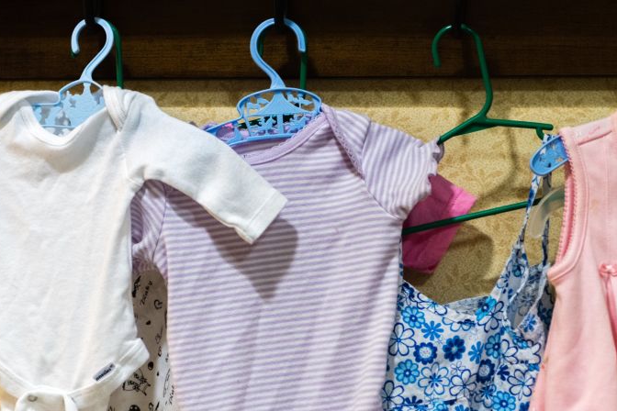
Give me the range from the camera to the long sleeve at [196, 167]. Use a full sentence.

Along the camera's viewing axis, the long sleeve at [196, 167] is 1.24 m out.

At what distance from the camera does the green wire hanger at [475, 127] appear? Use a full sentence.

The distance between the lens and the green wire hanger at [475, 127] is 1.32 m.

What's the distance from my viewpoint to the baby clothes at [291, 323]? Use a full sentence.

The depth of the baby clothes at [291, 323] is 1.27 m.

Find the distance between pixel [74, 112] and the camera. Use a full sentence.

The depth of pixel [74, 112] is 1.27 m.

Tell me the distance between the camera and pixel [531, 394]. Use a full sentence.

Pixel [531, 394] sits 1.29 m from the camera.

